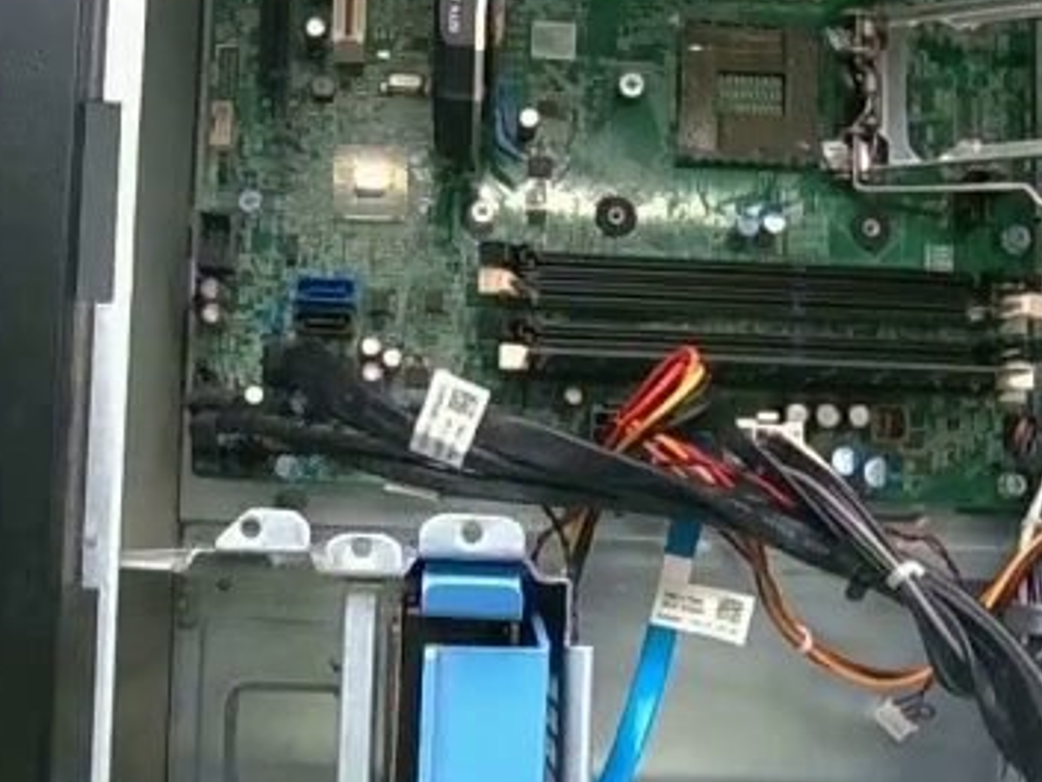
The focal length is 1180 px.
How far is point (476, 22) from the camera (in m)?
0.27
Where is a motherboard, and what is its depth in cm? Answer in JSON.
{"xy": [556, 25], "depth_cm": 34.5}
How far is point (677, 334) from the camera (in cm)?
33.0
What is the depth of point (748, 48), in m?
0.34
